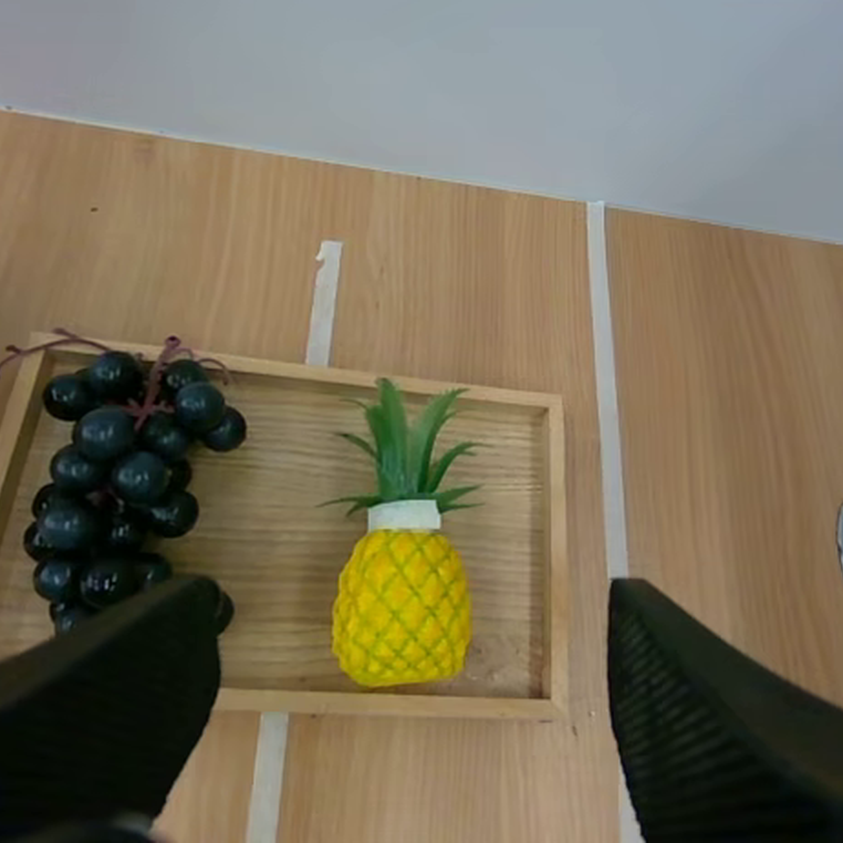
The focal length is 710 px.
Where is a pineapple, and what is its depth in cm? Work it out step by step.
Pixel: (404, 595)
Opposite edges: (396, 684), (406, 412)
Size in pixels = √((406 − 396)² + (684 − 412)²) = 272 px
Physical size ≈ 11.3 cm
Depth = focal length × physical size / size in pixels = 710 × 11.3 / 272 = 29.5 cm
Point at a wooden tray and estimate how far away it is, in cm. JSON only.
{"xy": [278, 550], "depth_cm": 33.1}
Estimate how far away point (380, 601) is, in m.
0.279
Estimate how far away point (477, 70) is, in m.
0.373
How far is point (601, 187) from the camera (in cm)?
45.3
